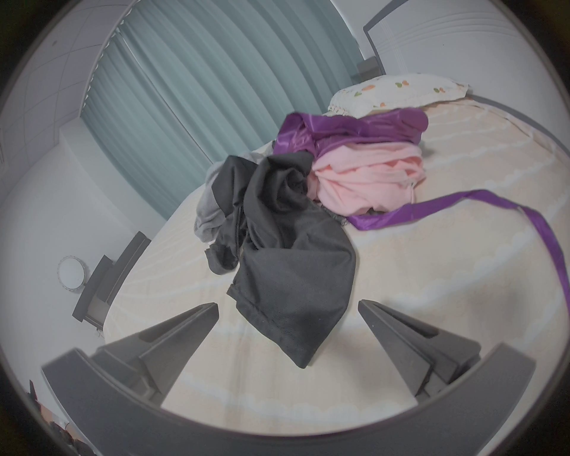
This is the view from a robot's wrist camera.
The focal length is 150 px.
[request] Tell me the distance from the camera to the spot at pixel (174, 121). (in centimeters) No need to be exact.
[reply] 117 centimetres.
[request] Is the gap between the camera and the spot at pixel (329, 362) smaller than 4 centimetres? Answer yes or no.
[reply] No.
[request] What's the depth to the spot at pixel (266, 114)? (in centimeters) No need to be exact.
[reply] 115 centimetres.
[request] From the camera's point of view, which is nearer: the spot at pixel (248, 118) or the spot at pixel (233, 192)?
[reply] The spot at pixel (233, 192).
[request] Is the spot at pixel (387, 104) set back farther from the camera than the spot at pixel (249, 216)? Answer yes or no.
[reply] Yes.
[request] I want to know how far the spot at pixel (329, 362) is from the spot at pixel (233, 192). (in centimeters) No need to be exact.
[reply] 30 centimetres.
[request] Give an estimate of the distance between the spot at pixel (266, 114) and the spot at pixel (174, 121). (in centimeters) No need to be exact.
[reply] 99 centimetres.
